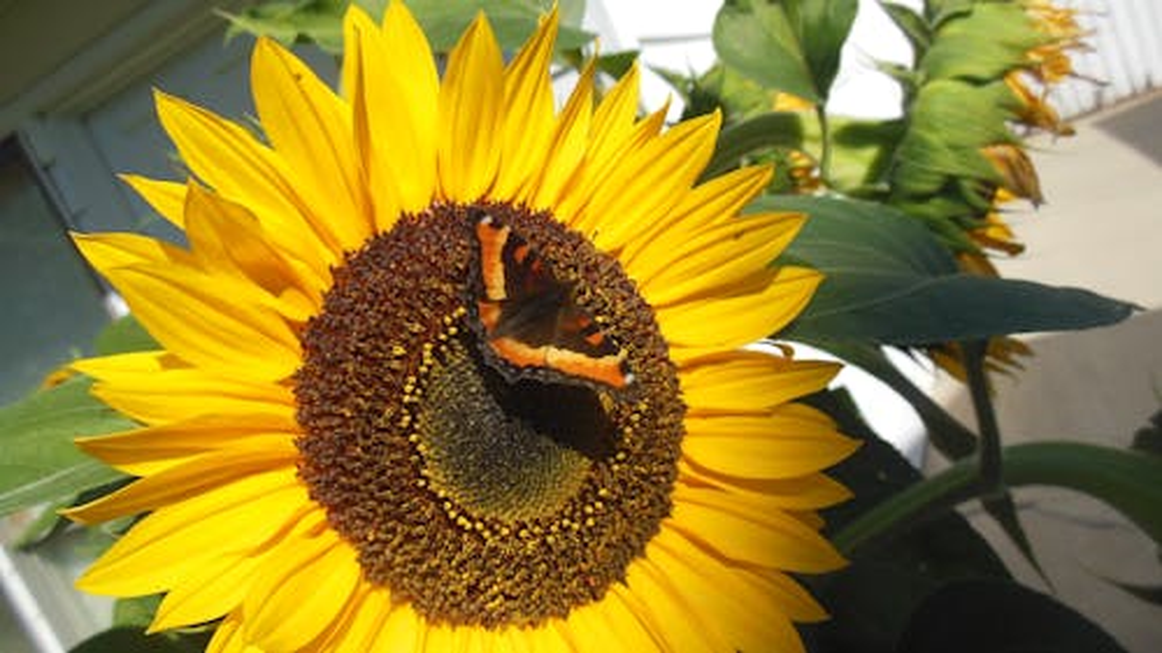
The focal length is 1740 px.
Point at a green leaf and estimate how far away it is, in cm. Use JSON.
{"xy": [914, 284], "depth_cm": 53.2}
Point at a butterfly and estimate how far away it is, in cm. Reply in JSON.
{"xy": [535, 317], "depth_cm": 48.7}
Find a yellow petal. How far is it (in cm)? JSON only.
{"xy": [198, 535], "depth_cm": 47.4}
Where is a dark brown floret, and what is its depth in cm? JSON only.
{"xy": [482, 433], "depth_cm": 53.8}
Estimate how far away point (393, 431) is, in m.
0.52
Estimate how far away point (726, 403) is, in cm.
53.6
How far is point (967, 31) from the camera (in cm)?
68.8
